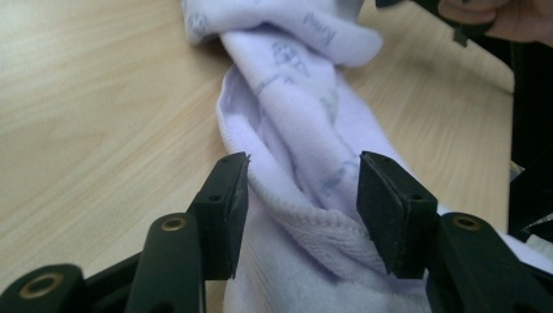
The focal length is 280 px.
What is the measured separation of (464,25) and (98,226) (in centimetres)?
31.0

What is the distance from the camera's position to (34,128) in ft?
0.451

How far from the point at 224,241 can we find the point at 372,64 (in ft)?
0.839

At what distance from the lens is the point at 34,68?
0.506 ft

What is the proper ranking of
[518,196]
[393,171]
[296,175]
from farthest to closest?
[518,196] → [296,175] → [393,171]

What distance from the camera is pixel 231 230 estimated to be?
0.244 feet

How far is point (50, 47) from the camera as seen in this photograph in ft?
0.541

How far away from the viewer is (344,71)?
25.3 cm

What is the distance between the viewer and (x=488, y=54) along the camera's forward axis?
15.27 inches

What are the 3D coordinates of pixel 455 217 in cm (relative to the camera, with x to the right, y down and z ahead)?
(4.3, 1.5, 6.8)

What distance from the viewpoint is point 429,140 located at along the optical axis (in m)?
0.239

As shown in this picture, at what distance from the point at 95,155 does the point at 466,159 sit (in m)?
0.272

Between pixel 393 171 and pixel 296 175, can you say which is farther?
pixel 296 175

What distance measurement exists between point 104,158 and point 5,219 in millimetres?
44

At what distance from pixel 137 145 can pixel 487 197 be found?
25.4 cm

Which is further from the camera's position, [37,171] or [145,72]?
[145,72]

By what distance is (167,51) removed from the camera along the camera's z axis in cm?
19.4

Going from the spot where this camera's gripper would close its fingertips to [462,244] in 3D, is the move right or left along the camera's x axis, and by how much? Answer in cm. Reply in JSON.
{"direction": "right", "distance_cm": 3.0}

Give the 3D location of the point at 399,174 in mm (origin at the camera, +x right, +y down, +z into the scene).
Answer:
(37, 5, 84)

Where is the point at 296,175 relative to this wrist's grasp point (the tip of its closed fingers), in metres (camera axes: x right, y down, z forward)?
(0.002, 0.003, 0.047)

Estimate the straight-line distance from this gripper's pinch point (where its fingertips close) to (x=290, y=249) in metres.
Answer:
0.033

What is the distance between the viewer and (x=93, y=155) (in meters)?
0.140

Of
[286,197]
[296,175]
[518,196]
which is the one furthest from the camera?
[518,196]

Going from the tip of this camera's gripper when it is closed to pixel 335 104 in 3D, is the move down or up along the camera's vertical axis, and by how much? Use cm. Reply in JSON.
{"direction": "up", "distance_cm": 4.4}

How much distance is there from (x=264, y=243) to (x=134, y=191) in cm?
6.9

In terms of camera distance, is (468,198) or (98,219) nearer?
(98,219)

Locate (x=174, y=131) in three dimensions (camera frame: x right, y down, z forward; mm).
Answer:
(-59, -15, 163)
